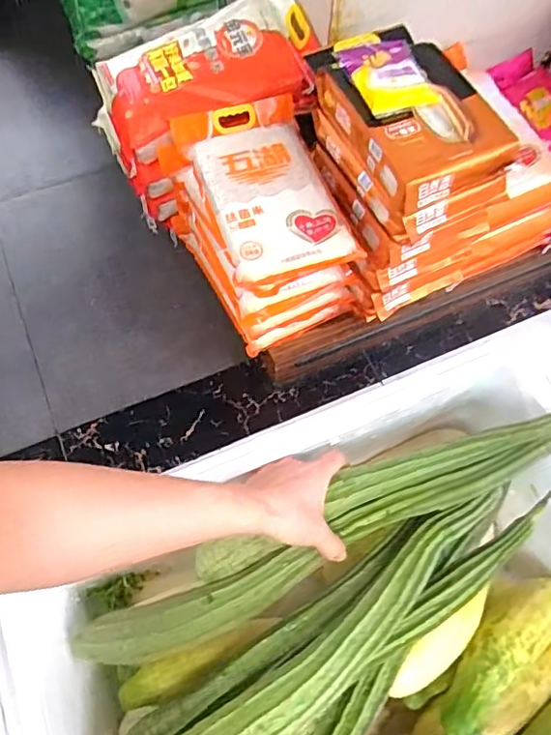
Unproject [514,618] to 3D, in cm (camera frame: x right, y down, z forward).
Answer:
(25.5, 26.7, 59.2)

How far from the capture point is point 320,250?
109.6cm

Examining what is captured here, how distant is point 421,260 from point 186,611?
92.3 cm

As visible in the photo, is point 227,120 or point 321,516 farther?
point 227,120

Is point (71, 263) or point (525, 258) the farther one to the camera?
point (71, 263)

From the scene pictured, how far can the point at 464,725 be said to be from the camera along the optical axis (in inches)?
20.50

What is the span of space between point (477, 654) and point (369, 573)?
0.486 ft

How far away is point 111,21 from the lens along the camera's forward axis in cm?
162.5

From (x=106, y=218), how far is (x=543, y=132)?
1.253 metres

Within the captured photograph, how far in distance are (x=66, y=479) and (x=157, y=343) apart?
118.4 cm

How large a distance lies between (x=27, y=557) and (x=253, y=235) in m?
0.850

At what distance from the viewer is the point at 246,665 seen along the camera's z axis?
0.522 m

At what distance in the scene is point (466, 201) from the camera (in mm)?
1110

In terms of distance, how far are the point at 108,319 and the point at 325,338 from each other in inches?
25.44

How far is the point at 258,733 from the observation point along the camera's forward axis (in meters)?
0.464

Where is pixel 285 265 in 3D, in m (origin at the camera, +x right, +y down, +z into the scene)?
(0.020, -0.197, 1.073)

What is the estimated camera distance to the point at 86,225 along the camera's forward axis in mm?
1662

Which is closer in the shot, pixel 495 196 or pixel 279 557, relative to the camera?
pixel 279 557

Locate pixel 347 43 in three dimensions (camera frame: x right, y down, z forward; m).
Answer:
(0.153, -0.690, 1.180)

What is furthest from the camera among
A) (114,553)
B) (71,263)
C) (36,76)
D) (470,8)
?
(36,76)

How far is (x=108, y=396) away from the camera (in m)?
1.559

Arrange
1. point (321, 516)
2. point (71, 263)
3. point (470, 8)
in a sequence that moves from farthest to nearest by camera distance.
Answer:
1. point (71, 263)
2. point (470, 8)
3. point (321, 516)

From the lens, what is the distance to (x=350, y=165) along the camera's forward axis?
114.1 cm
